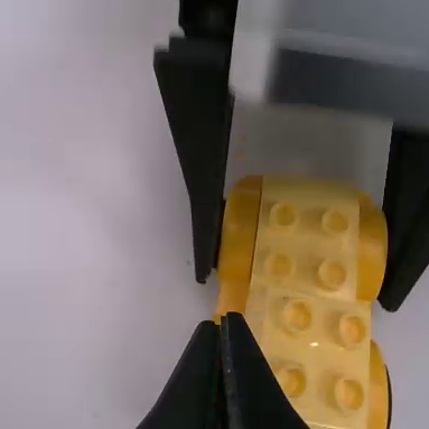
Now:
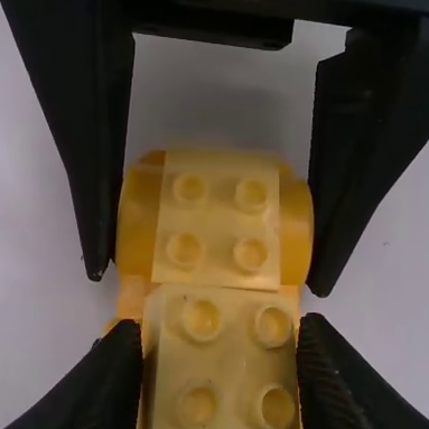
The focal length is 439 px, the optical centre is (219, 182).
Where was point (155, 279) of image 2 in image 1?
[252, 286]
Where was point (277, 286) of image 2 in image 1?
[353, 300]
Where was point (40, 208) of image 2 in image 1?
[148, 215]
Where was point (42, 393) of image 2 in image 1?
[148, 368]
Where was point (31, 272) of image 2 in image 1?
[141, 269]
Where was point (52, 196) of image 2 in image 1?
[157, 205]
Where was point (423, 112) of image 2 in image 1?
out of view
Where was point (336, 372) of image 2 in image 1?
on the gripper
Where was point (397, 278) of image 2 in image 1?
out of view
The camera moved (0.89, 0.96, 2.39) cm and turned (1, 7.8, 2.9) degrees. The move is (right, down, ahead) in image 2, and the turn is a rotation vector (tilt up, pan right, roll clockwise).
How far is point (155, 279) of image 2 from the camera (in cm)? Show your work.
Same point in image 1: (252, 286)
Lens distortion: small
Without the rotation = (252, 286) rotated by (-1, -7.8, -2.9) degrees = (198, 294)
Shift in x = 198 - 155 = 43 px
Pixels from centre = 198 - 219 = -21 px
Depth = (focal length · move right - pixels from centre · move ahead) / shift = (439 · 0.89 - (-21) · 2.39) / 43 = (390.71 - (-50.19)) / 43 = 440.9 / 43 = 10.3 cm
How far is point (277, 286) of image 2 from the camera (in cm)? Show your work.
Same point in image 1: (353, 300)
Lens distortion: small
Without the rotation = (353, 300) rotated by (-1, -7.8, -2.9) degrees = (296, 299)
Shift in x = 296 - 277 = 19 px
Pixels from centre = 296 - 219 = 77 px
Depth = (focal length · move right - pixels from centre · move ahead) / shift = (439 · 0.89 - 77 · 2.39) / 19 = (390.71 - 184.03) / 19 = 206.68 / 19 = 10.9 cm
